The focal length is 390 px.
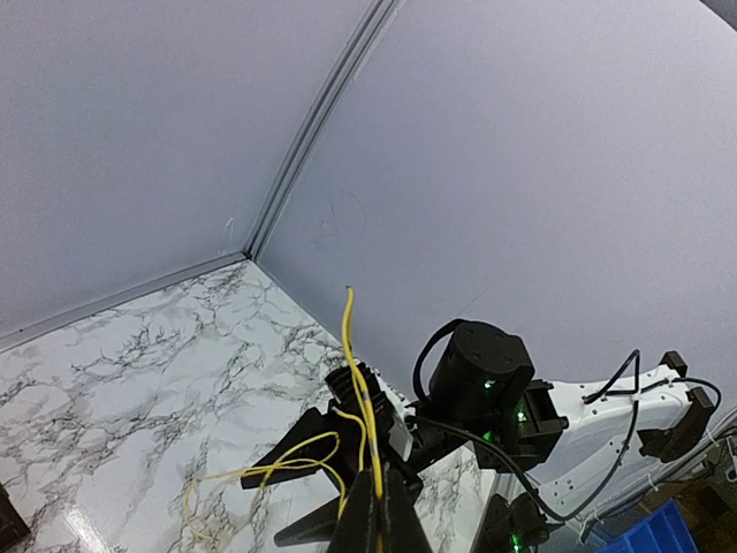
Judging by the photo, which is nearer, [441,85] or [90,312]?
[90,312]

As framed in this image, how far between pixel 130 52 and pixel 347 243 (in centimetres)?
53.9

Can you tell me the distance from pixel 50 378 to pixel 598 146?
89.6 cm

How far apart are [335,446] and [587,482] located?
0.392m

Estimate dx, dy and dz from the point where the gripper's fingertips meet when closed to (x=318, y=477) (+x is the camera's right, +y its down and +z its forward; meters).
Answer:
(-0.085, 0.232, 0.429)

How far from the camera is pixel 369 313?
2.633 ft

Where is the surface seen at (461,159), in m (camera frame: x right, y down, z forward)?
(0.149, -0.217, 0.643)

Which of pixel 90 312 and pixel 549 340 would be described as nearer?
pixel 90 312

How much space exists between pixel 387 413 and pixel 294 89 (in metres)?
0.601

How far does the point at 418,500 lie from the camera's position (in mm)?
574

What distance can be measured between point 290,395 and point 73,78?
55.3cm

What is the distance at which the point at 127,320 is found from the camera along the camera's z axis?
1.775 ft

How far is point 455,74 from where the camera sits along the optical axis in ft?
1.977

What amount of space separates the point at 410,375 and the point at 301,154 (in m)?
0.509

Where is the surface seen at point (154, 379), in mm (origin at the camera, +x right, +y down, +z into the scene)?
(-324, 140, 497)

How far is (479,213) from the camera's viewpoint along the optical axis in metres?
0.656

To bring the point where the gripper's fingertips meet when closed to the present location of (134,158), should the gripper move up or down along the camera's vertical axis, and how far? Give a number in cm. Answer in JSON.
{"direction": "up", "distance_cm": 22.4}

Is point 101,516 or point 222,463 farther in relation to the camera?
point 222,463

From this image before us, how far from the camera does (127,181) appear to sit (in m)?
0.456

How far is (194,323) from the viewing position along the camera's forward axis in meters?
0.620

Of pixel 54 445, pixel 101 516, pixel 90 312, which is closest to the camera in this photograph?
pixel 101 516

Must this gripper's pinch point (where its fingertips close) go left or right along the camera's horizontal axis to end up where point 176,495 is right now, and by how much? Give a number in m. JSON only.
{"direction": "left", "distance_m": 0.248}

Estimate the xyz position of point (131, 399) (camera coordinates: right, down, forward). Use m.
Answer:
(-0.339, 0.160, 0.451)

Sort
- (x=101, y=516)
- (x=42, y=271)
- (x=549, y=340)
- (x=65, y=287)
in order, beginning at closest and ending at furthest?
(x=101, y=516) → (x=42, y=271) → (x=65, y=287) → (x=549, y=340)

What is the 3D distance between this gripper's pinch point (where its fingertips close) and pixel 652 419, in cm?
39.0

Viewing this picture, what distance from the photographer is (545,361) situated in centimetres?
67.2

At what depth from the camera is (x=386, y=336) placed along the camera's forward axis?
801 millimetres
